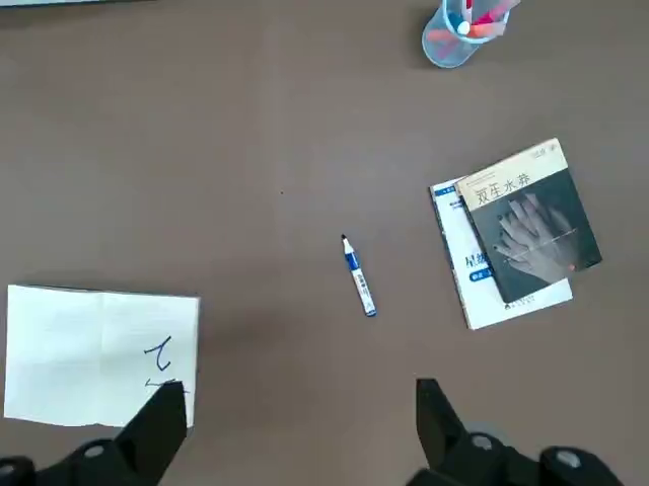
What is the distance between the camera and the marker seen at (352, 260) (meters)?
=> It's 0.614 meters away.
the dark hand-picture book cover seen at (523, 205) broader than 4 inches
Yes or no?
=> yes
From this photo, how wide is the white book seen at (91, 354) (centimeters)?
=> It measures about 29.0 centimeters.
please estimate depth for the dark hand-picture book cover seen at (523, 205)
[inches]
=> Roughly 23.5 inches.
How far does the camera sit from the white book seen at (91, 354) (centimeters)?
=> 60.4 centimeters, roughly.
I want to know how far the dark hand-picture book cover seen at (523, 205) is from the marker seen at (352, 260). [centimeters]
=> Close to 27.6 centimeters.
